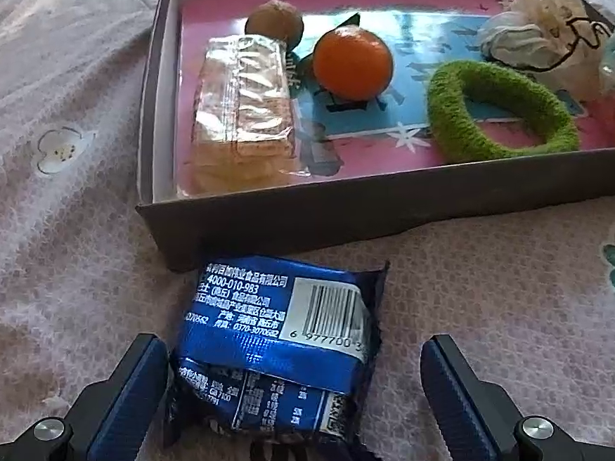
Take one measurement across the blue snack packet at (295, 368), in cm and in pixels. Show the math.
Physical size ~ 5.4 cm
Opposite edges: (172, 356), (370, 376)
Apparent size = sqrt((370 - 172)**2 + (376 - 356)**2) = 199 px
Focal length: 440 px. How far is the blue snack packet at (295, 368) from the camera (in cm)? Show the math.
Depth = focal length * physical size / apparent size = 440 * 5.4 / 199 = 11.9 cm
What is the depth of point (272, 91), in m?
0.170
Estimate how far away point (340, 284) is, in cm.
12.5
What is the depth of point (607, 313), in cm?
13.0
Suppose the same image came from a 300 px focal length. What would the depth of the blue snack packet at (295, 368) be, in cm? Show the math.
Depth = focal length * physical size / apparent size = 300 * 5.4 / 199 = 8.1 cm
